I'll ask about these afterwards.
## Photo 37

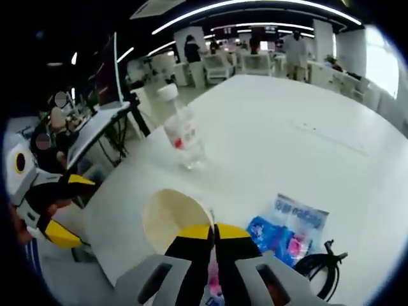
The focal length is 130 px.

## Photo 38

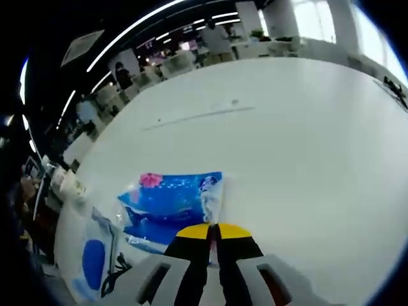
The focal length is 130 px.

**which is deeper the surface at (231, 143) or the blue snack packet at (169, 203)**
The surface at (231, 143).

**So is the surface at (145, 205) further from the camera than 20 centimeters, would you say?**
No.

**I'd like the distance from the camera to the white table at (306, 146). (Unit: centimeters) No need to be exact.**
15 centimeters.

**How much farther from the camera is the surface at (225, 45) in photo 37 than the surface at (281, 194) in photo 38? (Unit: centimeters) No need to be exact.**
221 centimeters.

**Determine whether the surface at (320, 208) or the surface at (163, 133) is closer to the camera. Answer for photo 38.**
The surface at (320, 208).

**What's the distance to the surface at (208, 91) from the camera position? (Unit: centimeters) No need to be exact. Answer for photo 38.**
38 centimeters.

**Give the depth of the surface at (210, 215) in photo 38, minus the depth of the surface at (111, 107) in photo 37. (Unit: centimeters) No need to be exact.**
-23 centimeters.

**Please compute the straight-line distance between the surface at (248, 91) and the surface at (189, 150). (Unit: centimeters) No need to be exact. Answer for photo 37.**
49 centimeters.

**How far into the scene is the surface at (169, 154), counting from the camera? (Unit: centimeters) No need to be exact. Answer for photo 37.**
35 centimeters.

